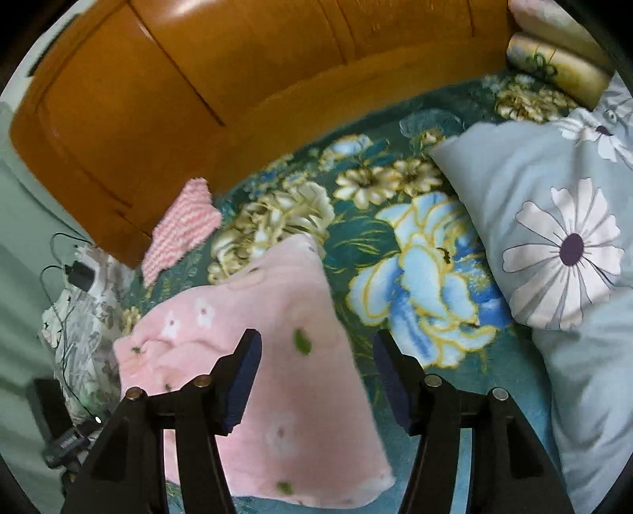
which farther the spot at pixel (343, 111) vs the spot at pixel (410, 160) - The spot at pixel (343, 111).
depth at the folded pink-and-white striped knit - 39 cm.
depth to the spot at pixel (440, 308) - 19 cm.
